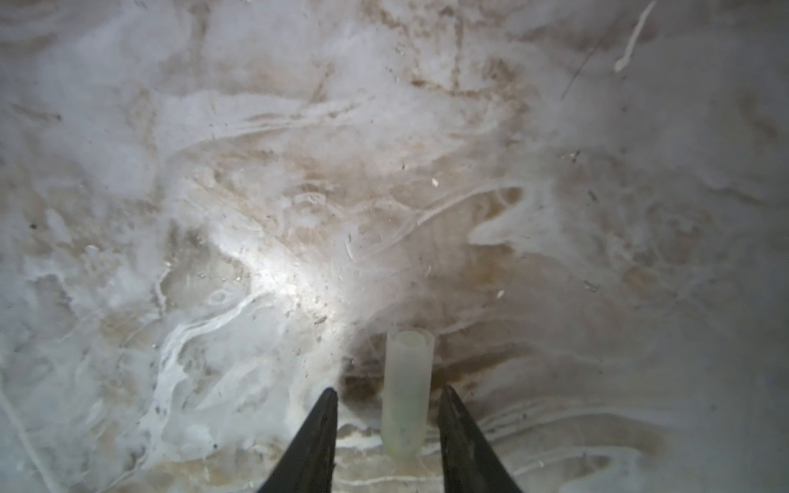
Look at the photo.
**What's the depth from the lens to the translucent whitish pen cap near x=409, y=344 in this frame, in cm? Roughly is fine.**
10cm

